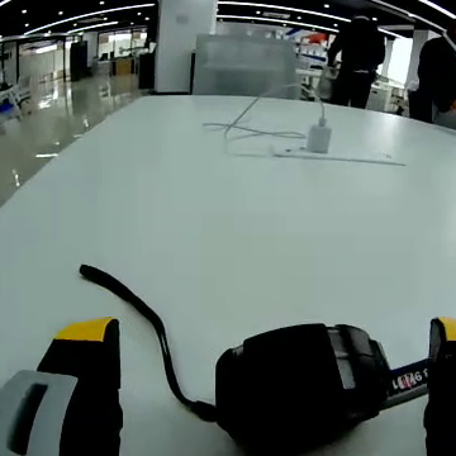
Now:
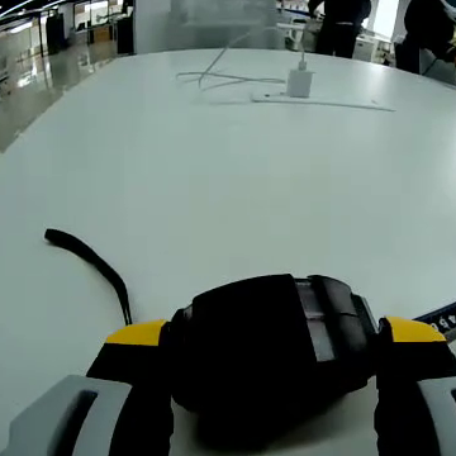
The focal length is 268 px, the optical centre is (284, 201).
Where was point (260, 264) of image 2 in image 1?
[284, 311]
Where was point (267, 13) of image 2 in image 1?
[287, 60]
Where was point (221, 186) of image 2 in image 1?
[248, 239]
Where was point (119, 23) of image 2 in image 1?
[141, 57]
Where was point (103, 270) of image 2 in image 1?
[141, 309]
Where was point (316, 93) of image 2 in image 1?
[334, 148]
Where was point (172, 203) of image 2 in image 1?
[203, 252]
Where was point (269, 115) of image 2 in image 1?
[291, 171]
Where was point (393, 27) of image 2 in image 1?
[406, 73]
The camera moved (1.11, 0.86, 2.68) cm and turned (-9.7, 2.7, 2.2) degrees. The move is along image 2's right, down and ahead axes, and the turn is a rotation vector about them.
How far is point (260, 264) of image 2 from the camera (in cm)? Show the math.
In image 1: (284, 311)
Lens distortion: too large to triangulate
Depth by eye ≈ 19.8 cm
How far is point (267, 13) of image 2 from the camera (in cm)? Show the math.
In image 1: (287, 60)
Lens distortion: too large to triangulate
Depth by eye ≈ 93.7 cm
